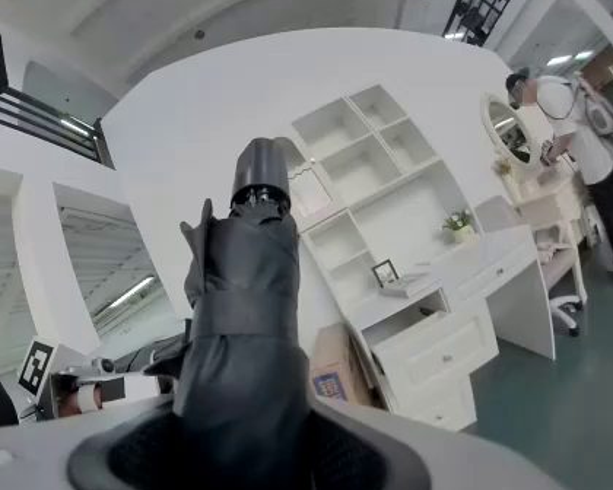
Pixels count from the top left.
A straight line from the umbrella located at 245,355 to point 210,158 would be 1.87 meters long.
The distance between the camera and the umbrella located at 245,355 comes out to 0.08 meters.
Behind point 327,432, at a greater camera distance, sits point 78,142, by 1.41 meters.
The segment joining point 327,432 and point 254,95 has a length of 2.13 meters.
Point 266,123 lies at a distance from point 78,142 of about 2.00 meters.
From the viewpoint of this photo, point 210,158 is 1.64 meters away.
